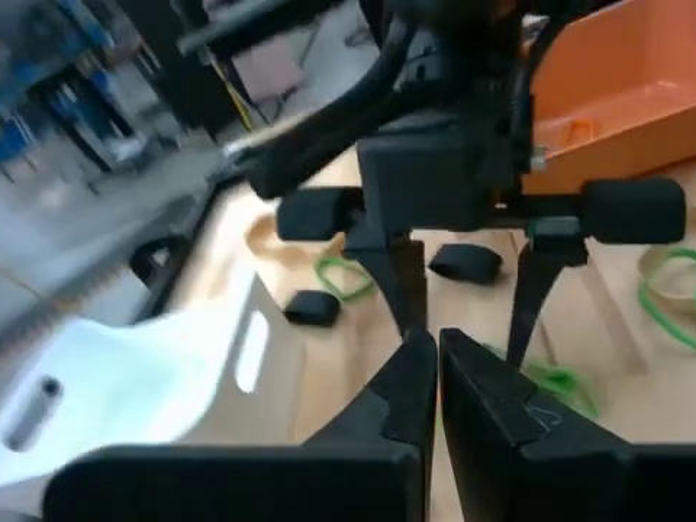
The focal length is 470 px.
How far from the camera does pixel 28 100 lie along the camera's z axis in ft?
12.23

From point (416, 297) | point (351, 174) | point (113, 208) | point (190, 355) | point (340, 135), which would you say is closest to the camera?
point (340, 135)

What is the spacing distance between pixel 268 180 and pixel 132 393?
0.33 meters

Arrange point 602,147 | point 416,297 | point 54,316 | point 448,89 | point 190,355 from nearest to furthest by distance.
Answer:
point 448,89 → point 416,297 → point 602,147 → point 190,355 → point 54,316

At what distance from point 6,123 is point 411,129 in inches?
198.64

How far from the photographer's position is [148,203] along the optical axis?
3529 millimetres

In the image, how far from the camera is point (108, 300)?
2670 mm

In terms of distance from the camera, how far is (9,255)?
4050 mm

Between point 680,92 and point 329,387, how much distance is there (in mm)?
373

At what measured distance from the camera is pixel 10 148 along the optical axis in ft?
14.19

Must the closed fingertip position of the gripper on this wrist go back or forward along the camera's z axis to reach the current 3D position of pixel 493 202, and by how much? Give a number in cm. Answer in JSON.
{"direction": "forward", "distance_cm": 5.7}

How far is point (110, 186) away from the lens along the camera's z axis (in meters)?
4.25

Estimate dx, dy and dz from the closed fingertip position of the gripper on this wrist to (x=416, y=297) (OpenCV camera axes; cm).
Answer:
(1.7, 0.0, 14.6)

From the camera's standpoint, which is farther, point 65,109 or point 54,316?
point 65,109

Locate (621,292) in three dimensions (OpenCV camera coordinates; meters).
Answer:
(0.166, 0.019, 0.269)

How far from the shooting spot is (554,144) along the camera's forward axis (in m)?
0.40

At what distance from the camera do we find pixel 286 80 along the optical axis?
3.49 metres

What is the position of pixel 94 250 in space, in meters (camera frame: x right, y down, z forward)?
(-1.700, -0.072, 3.347)

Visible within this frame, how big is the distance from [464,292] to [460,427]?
25.9cm

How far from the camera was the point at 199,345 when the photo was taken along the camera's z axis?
1.279 ft

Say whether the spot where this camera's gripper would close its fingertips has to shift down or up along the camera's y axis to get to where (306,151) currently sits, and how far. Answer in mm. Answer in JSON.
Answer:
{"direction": "up", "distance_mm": 57}

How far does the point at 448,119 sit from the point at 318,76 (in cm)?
366.7

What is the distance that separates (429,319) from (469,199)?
18.0cm

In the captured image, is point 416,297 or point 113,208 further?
point 113,208

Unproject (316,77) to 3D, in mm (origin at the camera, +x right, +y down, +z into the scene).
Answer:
(-224, -1369, 3554)

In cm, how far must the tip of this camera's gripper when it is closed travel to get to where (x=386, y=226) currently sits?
7.6

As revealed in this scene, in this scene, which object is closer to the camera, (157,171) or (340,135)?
(340,135)
